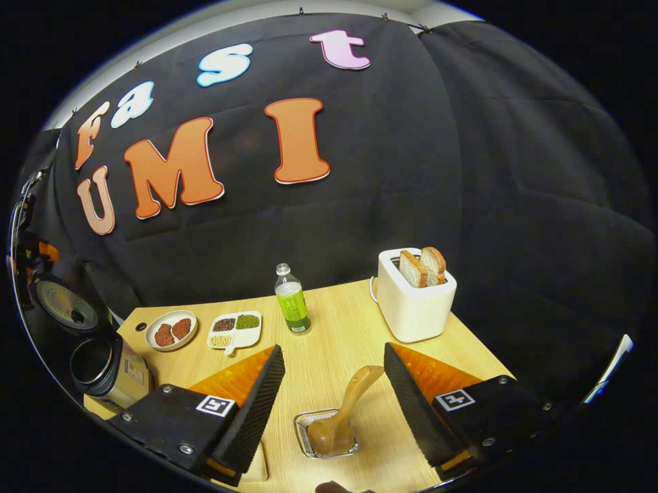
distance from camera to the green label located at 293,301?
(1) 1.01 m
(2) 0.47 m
(2) 0.47 m
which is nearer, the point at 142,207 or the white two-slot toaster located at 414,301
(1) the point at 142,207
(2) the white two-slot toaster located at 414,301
(2) the white two-slot toaster located at 414,301
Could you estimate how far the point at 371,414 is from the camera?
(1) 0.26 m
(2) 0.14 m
(1) 0.26 m
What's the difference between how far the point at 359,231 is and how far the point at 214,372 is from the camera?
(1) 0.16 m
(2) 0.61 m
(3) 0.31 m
(3) 0.31 m
